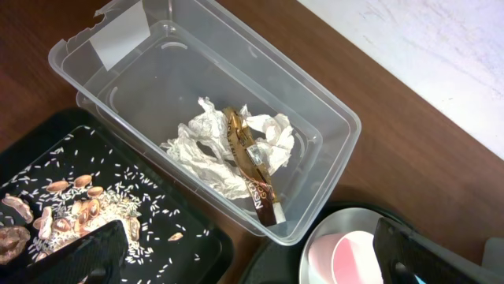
Q1. What is the separation between the fingertips and the shallow black tray at (95, 153)? Use inches. Roughly is fine. Leave out the unit.
A1. 12

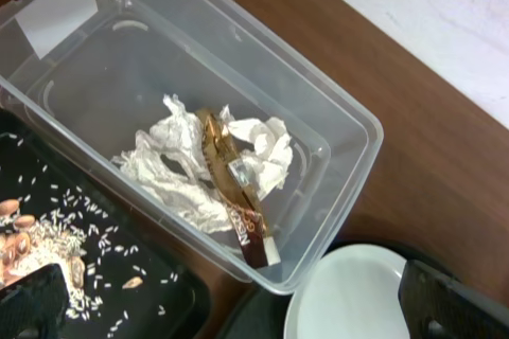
Q2. What is the separation between the fingertips and the shallow black tray at (17, 160)? Use inches. Roughly is fine. Leave out the unit.
A2. 12

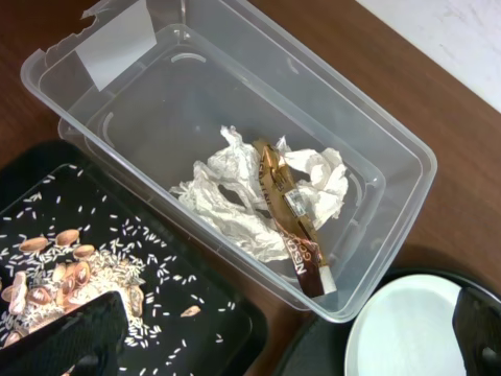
Q3. What is the separation between the fingertips and the black tray at (52, 171)? Use inches. Roughly is fine. Leave out the unit.
A3. 13

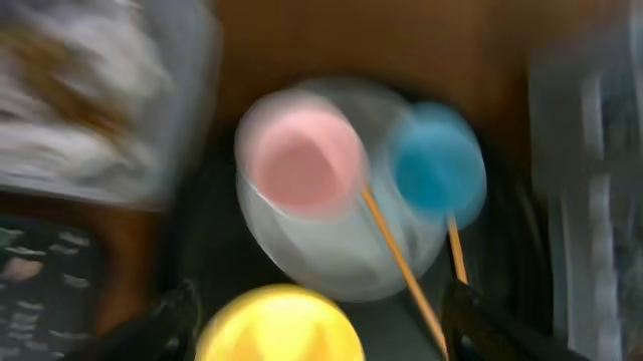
Q4. What is the separation between the fingertips and the yellow bowl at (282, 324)? Use inches. Roughly is fine. Leave out the unit.
A4. 7

